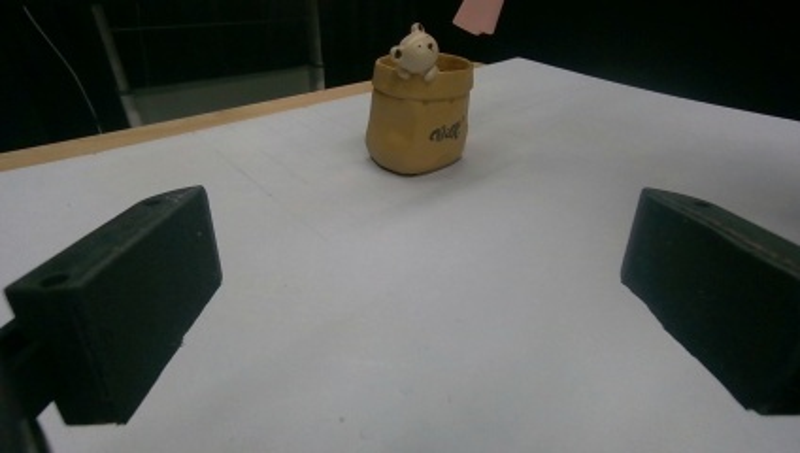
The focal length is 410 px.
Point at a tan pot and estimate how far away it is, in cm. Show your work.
Location: (417, 112)
Endpoints: (373, 108), (467, 119)
Size in pixels = √((467 - 373)² + (119 - 108)²) = 95 px
Actual size ≈ 7.3 cm
Distance = focal length × actual size / size in pixels = 410 × 7.3 / 95 = 31.5 cm
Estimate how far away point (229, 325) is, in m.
0.191
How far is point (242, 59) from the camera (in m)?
1.633
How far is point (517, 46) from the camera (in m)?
0.907
